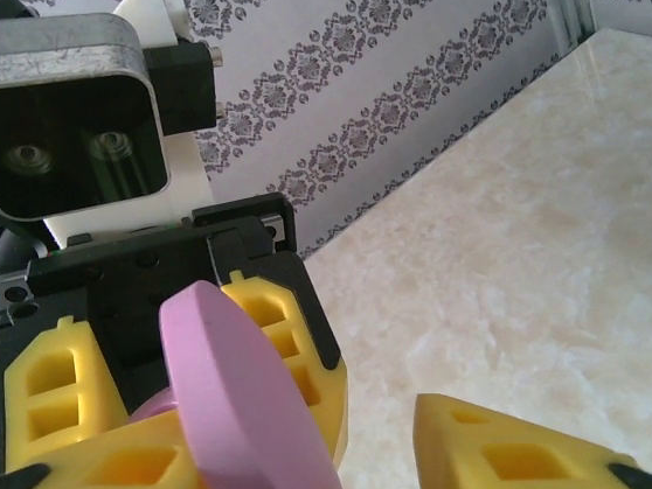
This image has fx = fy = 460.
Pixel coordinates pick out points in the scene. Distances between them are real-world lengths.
Straight-line distance, pixel [622, 413] to pixel [215, 232]: 37 centimeters.
The range from the camera to pixel [531, 416] is 40 centimeters.
The camera is separated from pixel [215, 232] by 15 centimeters.
In camera coordinates, pixel [574, 360] has a depth of 40 centimeters.
